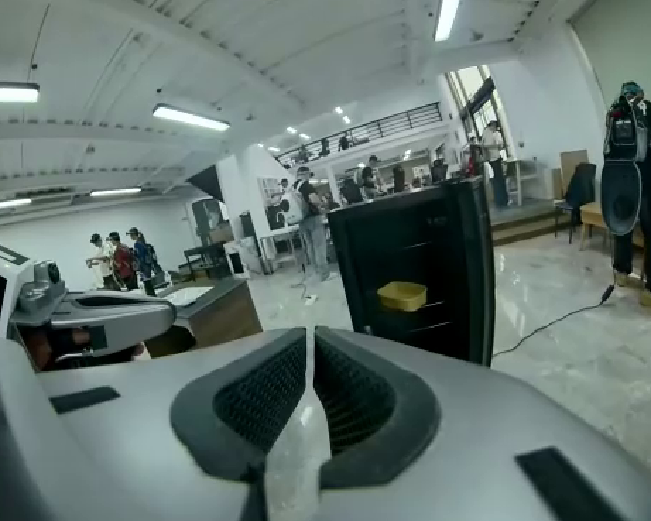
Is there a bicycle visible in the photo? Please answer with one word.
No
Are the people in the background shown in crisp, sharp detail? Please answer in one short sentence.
No, the people in the background appear soft and lack fine detail.
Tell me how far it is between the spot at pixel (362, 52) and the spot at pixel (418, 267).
Approximately 2.98 metres.
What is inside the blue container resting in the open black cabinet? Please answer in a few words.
The container is yellow, not blue; its contents are not visible.
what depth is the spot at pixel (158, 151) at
Approximately 2.95 metres.
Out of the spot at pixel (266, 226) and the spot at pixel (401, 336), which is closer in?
The spot at pixel (401, 336).
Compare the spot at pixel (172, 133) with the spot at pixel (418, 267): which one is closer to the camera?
The spot at pixel (418, 267).
